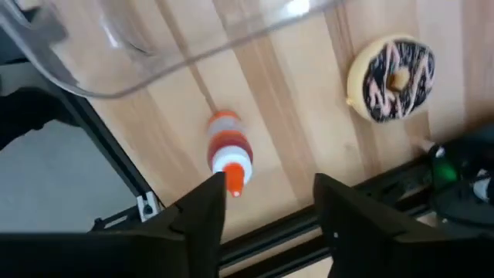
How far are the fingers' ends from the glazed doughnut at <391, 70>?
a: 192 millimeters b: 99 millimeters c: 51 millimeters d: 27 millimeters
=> a
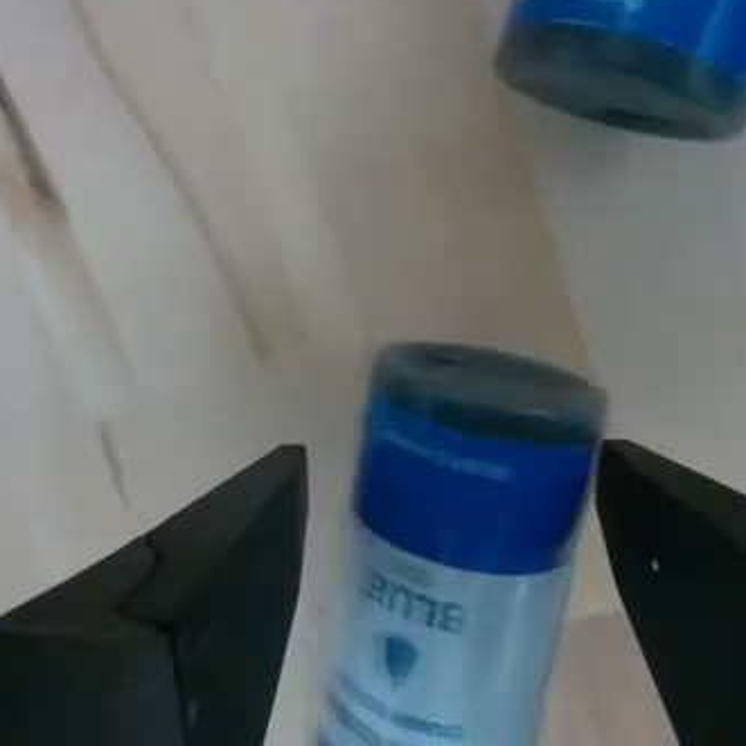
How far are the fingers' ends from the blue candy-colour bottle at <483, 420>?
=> 25 millimeters
